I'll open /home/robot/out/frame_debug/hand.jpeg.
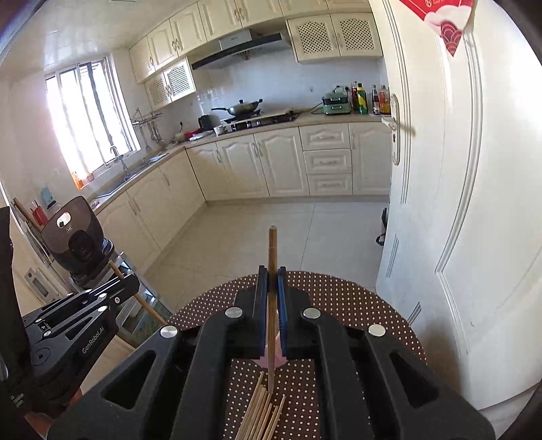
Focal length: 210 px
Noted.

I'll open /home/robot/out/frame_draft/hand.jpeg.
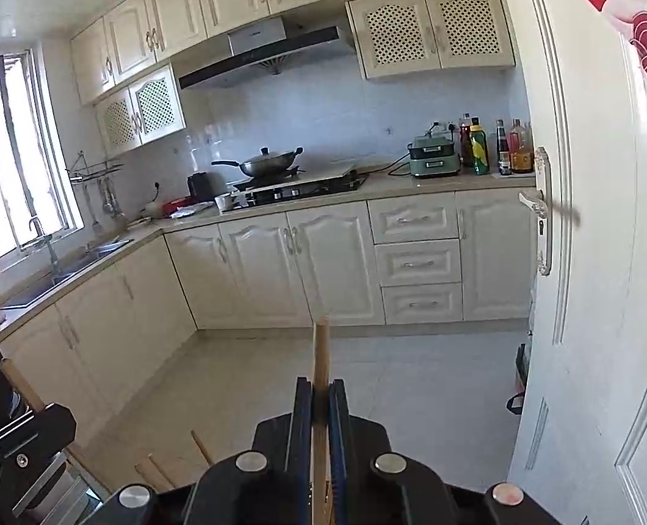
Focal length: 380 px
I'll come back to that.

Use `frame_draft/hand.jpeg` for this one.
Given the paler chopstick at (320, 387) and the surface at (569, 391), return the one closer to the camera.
The paler chopstick at (320, 387).
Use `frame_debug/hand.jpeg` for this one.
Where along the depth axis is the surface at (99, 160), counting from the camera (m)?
About 1.50 meters.
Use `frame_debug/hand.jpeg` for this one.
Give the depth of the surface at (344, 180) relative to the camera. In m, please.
About 1.69 meters.
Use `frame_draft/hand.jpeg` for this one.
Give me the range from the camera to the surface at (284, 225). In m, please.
About 1.81 meters.
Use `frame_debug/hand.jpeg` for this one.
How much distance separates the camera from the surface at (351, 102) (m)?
About 1.49 meters.
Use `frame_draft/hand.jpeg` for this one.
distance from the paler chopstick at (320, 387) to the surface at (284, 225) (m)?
About 1.72 meters.
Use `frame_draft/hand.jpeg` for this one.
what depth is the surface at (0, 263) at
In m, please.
About 1.47 meters.
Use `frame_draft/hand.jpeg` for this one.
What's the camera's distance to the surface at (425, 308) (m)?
About 1.78 meters.
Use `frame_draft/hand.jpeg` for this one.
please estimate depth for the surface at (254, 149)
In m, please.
About 2.21 meters.
